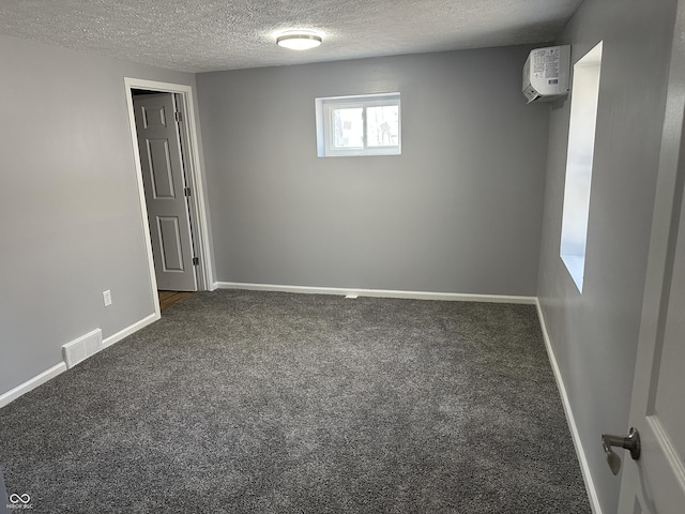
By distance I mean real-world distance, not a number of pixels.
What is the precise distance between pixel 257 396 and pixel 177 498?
89 centimetres

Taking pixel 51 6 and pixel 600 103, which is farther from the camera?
pixel 51 6

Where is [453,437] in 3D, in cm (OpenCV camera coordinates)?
(58, 95, 243)

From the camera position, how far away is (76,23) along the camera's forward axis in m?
2.67

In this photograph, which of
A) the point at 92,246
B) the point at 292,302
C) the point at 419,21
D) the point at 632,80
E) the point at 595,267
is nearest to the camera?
the point at 632,80

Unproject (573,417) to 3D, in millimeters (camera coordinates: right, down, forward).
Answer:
(1211, 840, 2416)

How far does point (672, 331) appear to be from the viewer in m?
0.76

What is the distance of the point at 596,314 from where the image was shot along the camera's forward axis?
1.92 m

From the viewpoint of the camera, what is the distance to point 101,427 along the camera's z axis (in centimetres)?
262

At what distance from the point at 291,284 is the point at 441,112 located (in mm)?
2312

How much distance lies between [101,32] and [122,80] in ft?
3.02

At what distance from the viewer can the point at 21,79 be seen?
9.70ft

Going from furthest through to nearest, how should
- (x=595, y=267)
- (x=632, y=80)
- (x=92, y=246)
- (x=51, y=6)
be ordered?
(x=92, y=246), (x=51, y=6), (x=595, y=267), (x=632, y=80)

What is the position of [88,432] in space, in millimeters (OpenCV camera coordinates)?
(-1428, 983, 2586)

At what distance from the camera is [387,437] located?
245 centimetres

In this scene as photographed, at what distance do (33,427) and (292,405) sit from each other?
148 centimetres

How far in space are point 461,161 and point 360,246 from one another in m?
1.28

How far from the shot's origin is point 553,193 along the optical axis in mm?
3477

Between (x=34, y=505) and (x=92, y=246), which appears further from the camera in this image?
(x=92, y=246)

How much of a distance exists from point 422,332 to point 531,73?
207 cm

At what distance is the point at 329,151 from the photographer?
4645 mm

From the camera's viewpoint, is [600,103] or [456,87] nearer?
[600,103]

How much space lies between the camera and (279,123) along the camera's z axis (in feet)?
15.1
